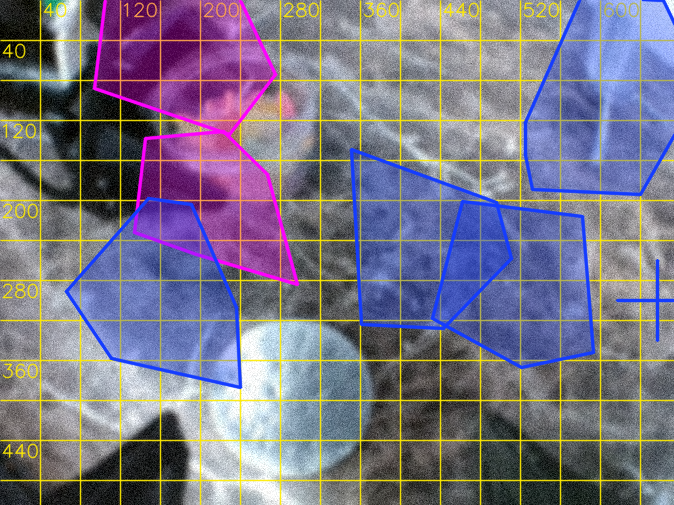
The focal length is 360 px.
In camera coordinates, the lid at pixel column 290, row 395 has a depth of 16.9 centimeters.
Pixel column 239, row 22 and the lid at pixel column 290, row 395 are 28.9 centimeters apart.
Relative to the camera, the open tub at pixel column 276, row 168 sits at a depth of 17.5 centimeters.
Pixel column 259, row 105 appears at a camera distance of 18.9 centimeters.
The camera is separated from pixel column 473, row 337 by 18.8 centimeters.
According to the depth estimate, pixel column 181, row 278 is 19.7 centimeters from the camera.
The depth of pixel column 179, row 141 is 16.6 centimeters.
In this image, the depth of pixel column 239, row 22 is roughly 26.1 centimeters.
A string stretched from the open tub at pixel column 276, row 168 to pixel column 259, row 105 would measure 4.5 centimeters.
